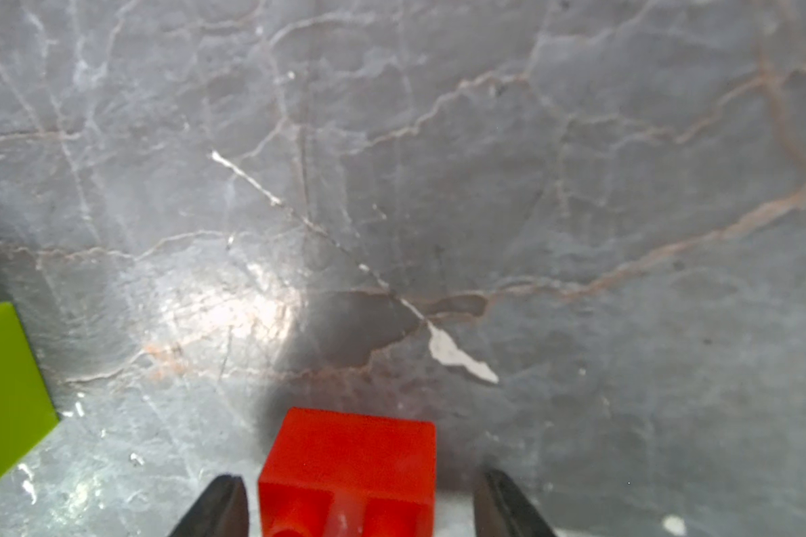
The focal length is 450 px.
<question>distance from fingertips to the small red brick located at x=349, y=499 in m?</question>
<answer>0.015 m.</answer>
